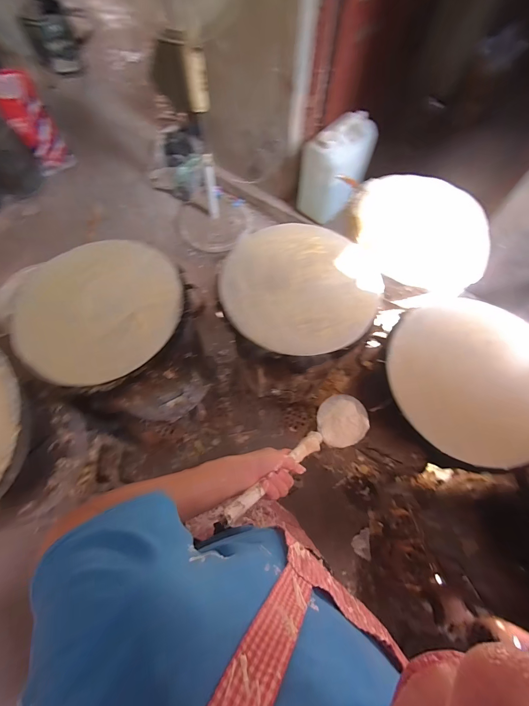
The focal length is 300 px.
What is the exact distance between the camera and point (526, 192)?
1194mm

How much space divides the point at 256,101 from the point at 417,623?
213.6 cm

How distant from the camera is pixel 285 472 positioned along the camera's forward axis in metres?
0.47

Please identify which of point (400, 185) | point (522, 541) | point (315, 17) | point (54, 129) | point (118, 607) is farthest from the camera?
point (54, 129)

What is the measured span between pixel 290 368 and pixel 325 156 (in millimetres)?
1252

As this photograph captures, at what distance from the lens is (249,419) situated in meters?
1.38

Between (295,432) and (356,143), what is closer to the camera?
(295,432)

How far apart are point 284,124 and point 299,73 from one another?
20.3cm

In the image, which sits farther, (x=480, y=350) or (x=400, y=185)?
(x=400, y=185)

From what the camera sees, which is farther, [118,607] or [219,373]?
[219,373]

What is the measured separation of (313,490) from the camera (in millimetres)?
1258

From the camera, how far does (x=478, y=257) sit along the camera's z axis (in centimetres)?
87.5

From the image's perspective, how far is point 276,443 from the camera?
4.615ft

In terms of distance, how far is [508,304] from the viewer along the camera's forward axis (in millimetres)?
1400

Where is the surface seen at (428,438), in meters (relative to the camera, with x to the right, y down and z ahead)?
(0.344, 0.179, 0.637)

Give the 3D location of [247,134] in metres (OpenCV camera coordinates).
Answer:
(-0.088, -1.147, 1.596)

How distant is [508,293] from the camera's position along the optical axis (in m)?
1.39

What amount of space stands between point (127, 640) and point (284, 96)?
1792 mm

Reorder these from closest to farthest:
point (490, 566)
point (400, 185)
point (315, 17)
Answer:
point (490, 566) < point (400, 185) < point (315, 17)

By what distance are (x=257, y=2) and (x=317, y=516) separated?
196.8 centimetres

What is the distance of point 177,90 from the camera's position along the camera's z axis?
6.748 ft

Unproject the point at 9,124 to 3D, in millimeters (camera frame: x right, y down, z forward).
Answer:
(-1450, -1298, 1724)

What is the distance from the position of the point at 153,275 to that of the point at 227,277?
17.8cm
